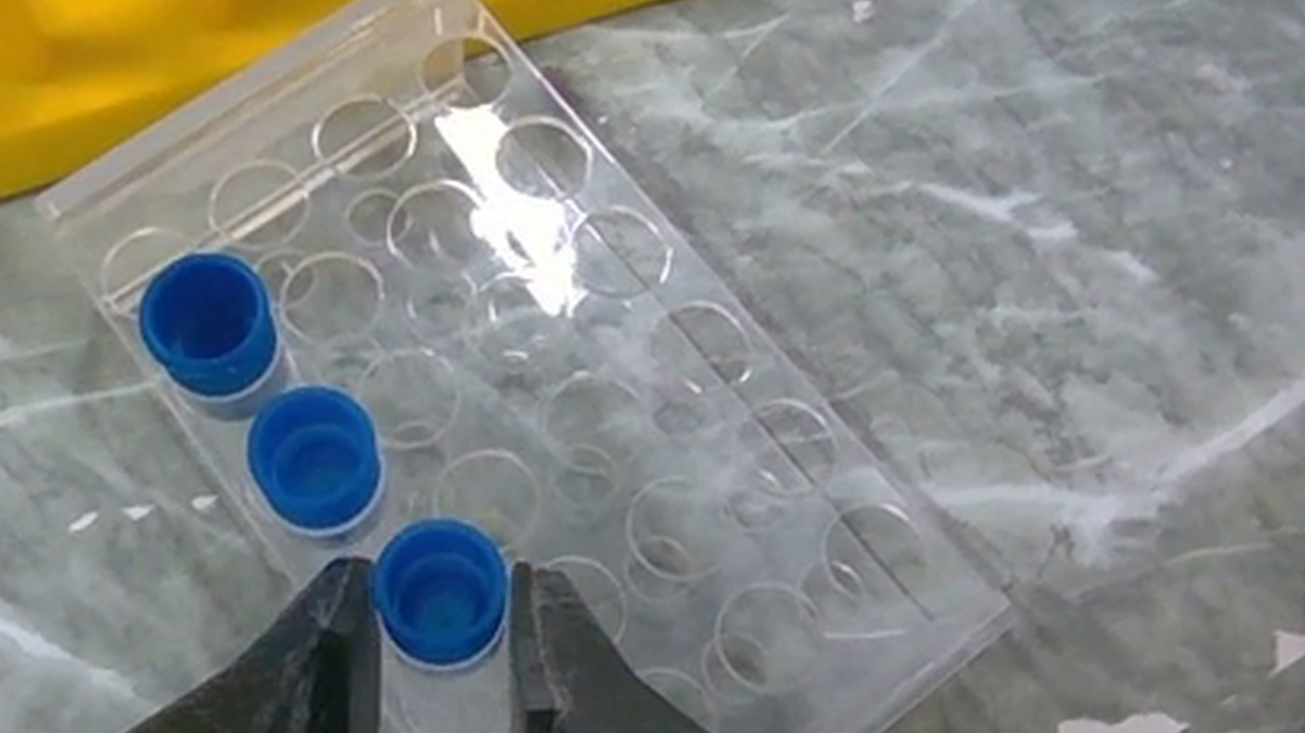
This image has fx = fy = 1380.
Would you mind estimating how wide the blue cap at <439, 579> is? 13mm
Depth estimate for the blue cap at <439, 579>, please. 132mm
